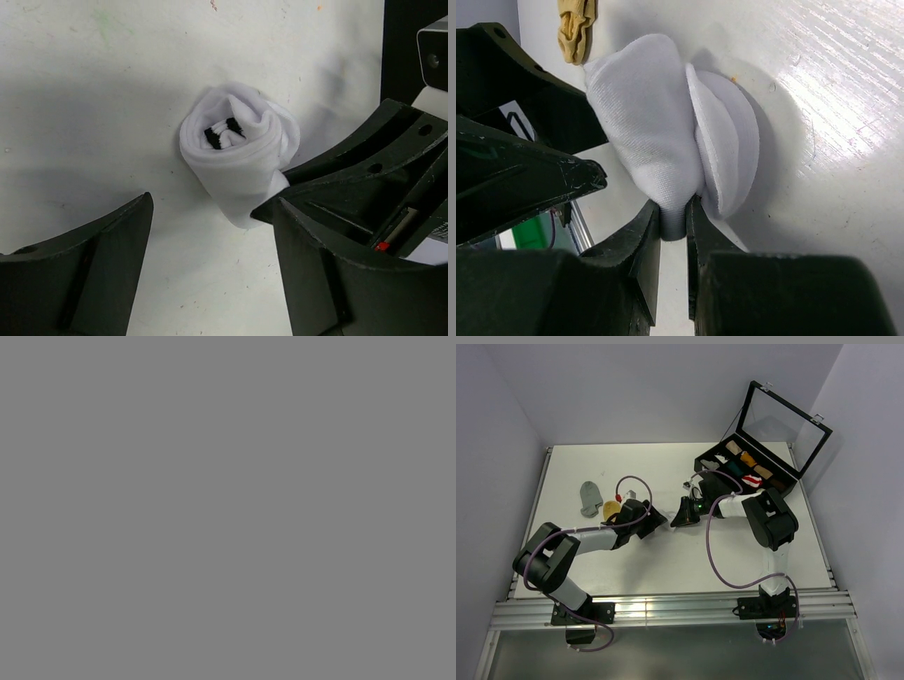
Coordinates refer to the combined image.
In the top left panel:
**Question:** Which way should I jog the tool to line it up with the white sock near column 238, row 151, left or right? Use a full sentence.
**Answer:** To center on the white sock near column 238, row 151, the arm must translate right.

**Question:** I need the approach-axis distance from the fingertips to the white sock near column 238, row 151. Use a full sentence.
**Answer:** The axial distance from the jaws to the white sock near column 238, row 151 is 1.2 cm.

